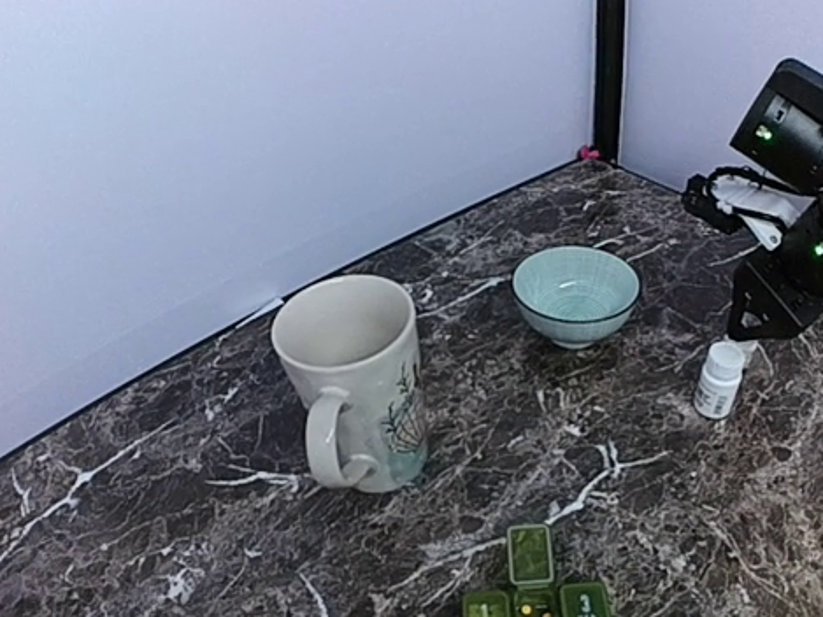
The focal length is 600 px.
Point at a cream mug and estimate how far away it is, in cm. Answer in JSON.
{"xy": [346, 333], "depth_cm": 40.8}
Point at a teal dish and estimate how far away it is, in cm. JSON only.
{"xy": [576, 293], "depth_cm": 55.5}
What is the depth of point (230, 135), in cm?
51.8
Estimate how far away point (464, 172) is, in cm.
74.0
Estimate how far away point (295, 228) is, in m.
0.616
